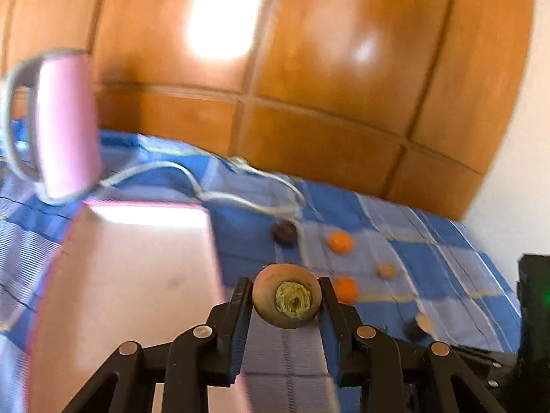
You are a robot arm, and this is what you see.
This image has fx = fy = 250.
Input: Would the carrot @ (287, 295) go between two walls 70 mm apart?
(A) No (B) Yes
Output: (B) Yes
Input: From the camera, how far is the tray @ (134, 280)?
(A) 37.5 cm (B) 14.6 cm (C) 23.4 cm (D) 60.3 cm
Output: (C) 23.4 cm
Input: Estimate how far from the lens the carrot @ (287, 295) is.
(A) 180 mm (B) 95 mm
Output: (B) 95 mm
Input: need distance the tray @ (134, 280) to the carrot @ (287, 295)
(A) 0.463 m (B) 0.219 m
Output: (B) 0.219 m
